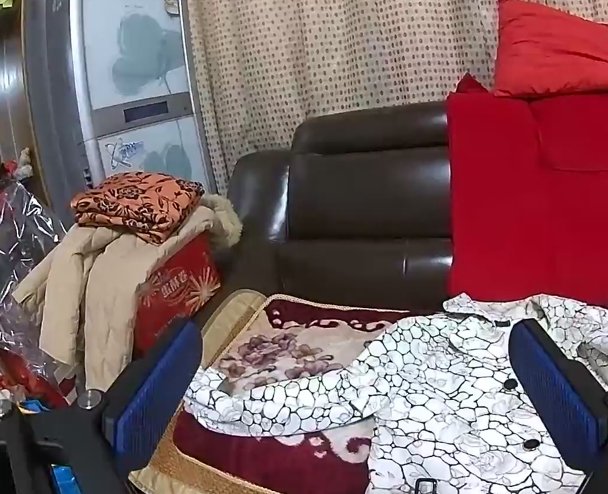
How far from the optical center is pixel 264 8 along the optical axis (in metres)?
1.059

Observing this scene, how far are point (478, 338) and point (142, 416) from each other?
0.541 meters

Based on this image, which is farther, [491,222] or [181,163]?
[181,163]

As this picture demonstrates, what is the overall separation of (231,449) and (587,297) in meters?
0.741

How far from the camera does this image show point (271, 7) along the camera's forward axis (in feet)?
3.447

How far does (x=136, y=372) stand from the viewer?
0.087 metres

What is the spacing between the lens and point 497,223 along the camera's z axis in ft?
2.323

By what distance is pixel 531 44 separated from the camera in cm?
71.2

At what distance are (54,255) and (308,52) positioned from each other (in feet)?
3.165

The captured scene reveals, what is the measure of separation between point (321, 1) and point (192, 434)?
121.8 cm

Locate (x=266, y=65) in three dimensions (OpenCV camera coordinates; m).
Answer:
(-0.147, -0.630, 1.153)

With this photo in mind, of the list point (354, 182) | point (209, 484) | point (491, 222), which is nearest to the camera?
point (209, 484)

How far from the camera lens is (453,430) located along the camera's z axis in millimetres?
388

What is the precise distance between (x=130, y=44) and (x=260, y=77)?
1.611ft

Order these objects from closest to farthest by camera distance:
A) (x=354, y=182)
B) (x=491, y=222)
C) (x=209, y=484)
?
(x=209, y=484) → (x=491, y=222) → (x=354, y=182)

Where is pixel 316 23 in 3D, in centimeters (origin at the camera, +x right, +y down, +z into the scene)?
(1.9, -72.9, 102.3)

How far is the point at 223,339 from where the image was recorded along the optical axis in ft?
2.185

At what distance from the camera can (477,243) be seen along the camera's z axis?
28.61 inches

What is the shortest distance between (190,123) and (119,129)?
0.935 ft

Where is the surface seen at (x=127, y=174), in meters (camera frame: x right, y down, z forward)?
(-0.437, -0.165, 0.801)

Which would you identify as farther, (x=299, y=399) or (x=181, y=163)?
(x=181, y=163)

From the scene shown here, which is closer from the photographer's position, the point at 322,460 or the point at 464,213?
the point at 322,460

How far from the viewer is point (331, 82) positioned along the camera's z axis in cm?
109.2
